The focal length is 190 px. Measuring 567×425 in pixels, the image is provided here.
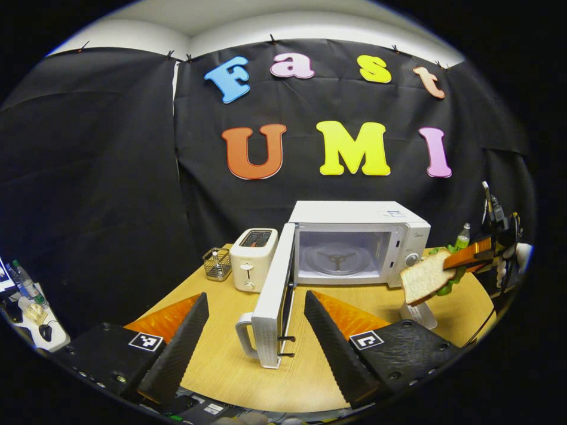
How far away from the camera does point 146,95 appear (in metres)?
0.56

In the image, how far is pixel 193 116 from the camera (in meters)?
0.78

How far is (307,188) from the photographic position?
0.86 metres

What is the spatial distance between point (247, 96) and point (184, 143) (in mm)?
415

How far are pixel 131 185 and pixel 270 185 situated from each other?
62.9 cm

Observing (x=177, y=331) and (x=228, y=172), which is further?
(x=228, y=172)

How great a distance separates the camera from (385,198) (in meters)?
0.84

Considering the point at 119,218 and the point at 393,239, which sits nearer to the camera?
the point at 393,239

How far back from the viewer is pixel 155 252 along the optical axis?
0.71 metres

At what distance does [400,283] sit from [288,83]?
1.05 metres

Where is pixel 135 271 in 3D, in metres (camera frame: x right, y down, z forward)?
(-0.651, 0.304, 0.626)

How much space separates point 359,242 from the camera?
2.192 feet

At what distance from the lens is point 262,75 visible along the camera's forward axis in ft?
2.39

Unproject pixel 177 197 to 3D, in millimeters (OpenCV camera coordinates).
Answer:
(-507, -86, 815)

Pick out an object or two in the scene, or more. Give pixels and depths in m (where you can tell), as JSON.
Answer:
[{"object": "toaster", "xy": [253, 256], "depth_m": 0.486}, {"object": "sandwich", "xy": [426, 277]}, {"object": "white microwave", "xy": [357, 242], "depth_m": 0.673}, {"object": "wire basket", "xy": [217, 264]}, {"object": "glass turntable", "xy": [336, 262]}, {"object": "wooden table", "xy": [232, 355], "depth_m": 0.289}]

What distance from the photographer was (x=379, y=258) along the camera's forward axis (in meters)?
0.54

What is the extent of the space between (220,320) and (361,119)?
1042 mm

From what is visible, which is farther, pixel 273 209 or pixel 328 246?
pixel 273 209
